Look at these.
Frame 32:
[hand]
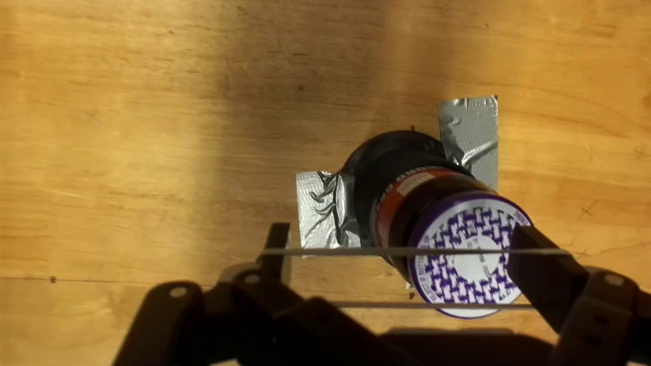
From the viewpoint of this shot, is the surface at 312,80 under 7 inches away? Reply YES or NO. NO.
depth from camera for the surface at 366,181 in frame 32 Its depth is about 11.9 inches.
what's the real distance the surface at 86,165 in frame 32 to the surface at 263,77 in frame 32 I get 5.8 inches.
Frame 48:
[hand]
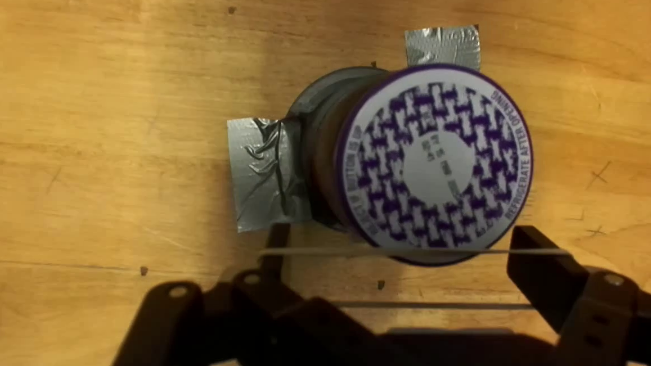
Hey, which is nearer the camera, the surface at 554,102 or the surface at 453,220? The surface at 453,220 is nearer the lens.
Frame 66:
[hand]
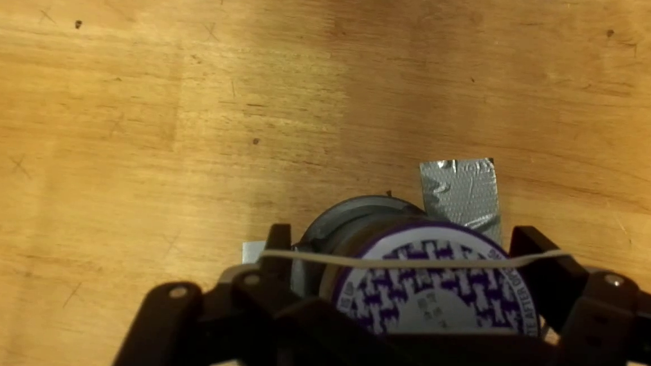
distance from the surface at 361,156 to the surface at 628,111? Roughly 6.9 inches in a straight line.
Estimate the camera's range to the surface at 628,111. Its depth is about 10.5 inches.
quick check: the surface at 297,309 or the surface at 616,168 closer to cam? The surface at 297,309, it seems.
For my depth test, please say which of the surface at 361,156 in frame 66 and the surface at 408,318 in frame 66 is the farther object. The surface at 361,156 in frame 66, by depth.
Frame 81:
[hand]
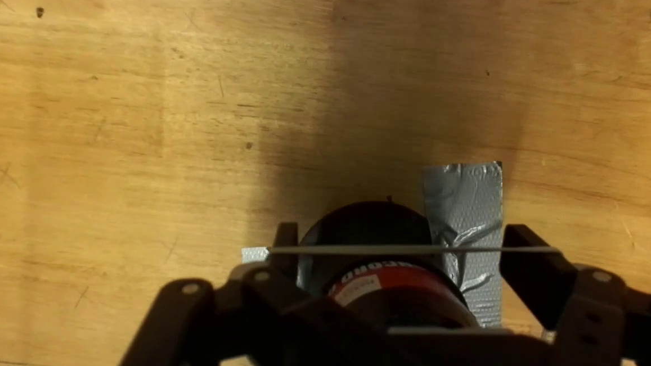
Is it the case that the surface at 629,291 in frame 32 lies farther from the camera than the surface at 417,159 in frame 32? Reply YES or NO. NO.
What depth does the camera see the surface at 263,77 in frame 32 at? About 12.0 inches.
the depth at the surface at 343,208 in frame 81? Estimated at 10.0 inches.
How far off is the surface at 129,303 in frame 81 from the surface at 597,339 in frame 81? Estimated: 10.5 inches.
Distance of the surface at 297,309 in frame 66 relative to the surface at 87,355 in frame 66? My estimate is 9.1 inches.
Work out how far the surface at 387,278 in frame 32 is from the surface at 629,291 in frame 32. Somewhere around 9.9 inches.
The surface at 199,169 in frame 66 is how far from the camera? 10.4 inches from the camera.
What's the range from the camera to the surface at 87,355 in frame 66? Maybe 10.1 inches.
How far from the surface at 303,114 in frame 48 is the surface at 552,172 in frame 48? Roughly 6.8 inches.
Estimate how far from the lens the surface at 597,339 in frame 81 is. The camera is 3.3 inches from the surface at 597,339 in frame 81.
